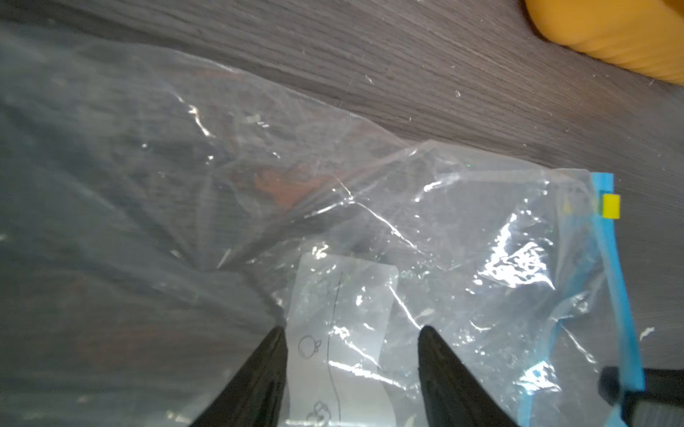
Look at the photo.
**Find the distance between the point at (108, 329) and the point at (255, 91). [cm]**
9.8

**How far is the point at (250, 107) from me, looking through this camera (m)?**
0.098

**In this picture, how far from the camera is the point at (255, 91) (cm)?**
9.8

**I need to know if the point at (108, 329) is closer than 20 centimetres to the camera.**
Yes

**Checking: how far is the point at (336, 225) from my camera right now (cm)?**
11.7

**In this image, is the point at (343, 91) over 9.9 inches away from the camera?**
No

